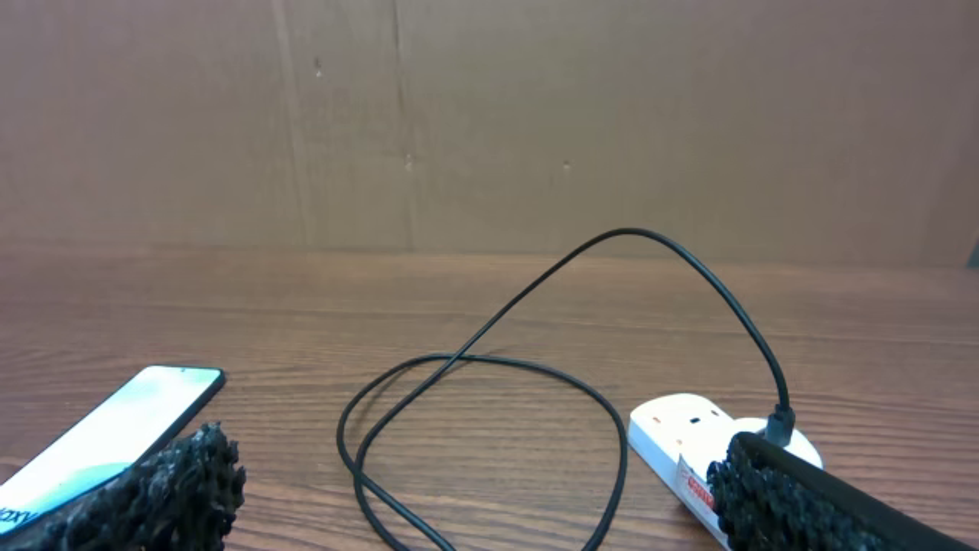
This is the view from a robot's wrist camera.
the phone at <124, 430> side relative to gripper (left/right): left
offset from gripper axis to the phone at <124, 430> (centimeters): left: 26.0, then down: 17.8
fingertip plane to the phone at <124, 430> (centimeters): 20.0
